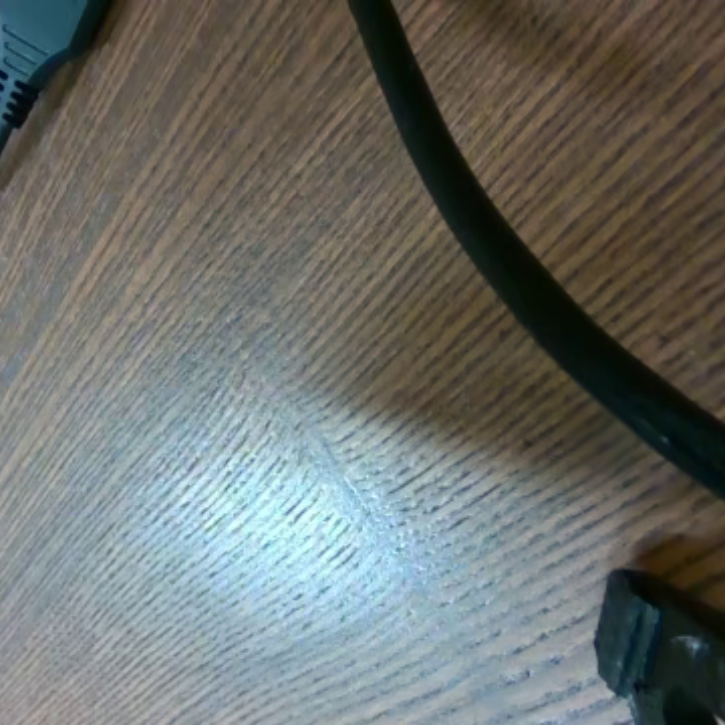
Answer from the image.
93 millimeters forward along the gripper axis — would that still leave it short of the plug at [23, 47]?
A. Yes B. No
B
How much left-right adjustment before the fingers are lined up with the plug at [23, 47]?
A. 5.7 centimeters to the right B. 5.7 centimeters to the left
B
